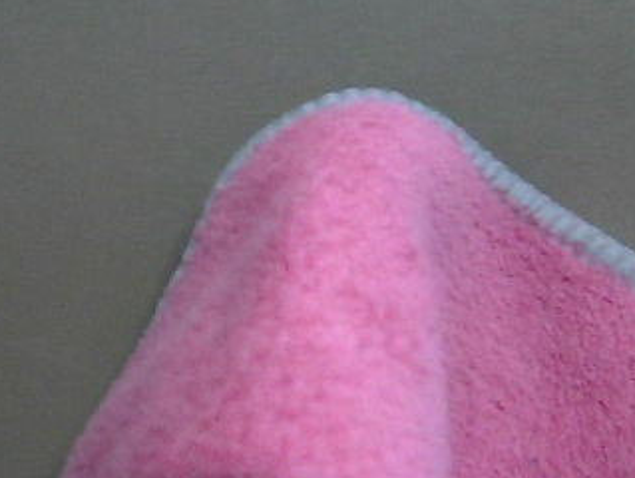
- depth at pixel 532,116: 0.182 metres
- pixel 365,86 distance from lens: 0.179 metres
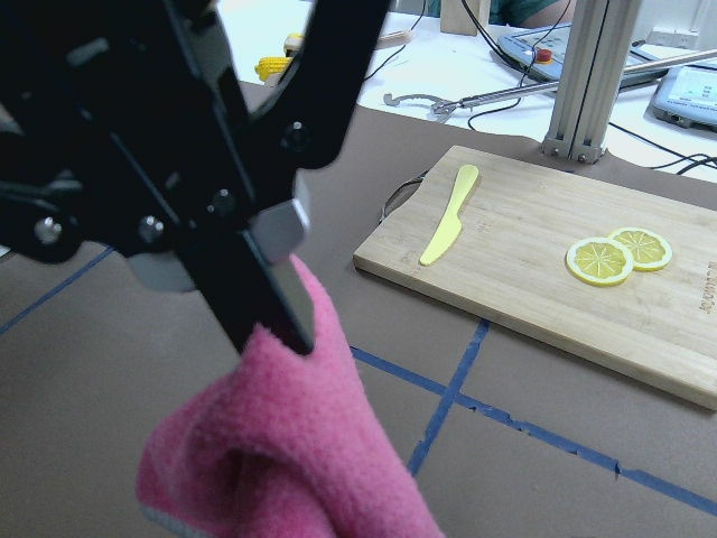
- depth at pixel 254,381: 0.134 metres
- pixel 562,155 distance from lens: 0.637 metres
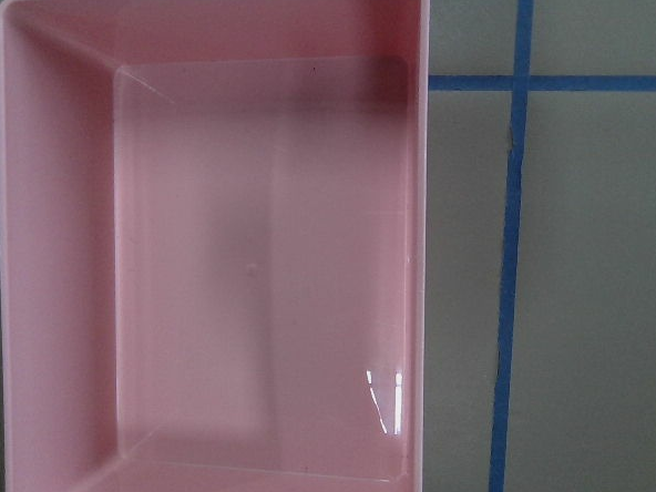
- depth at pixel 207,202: 0.383 metres
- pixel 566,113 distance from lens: 0.342 metres
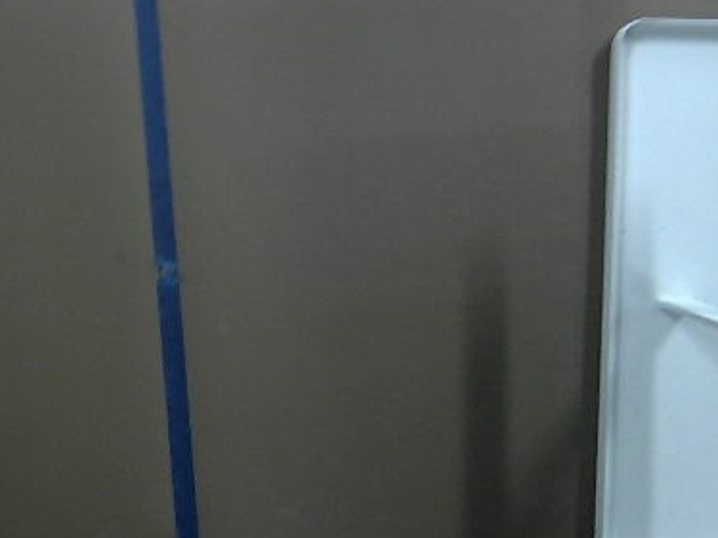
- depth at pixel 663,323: 0.401 metres
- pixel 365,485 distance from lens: 0.396 metres
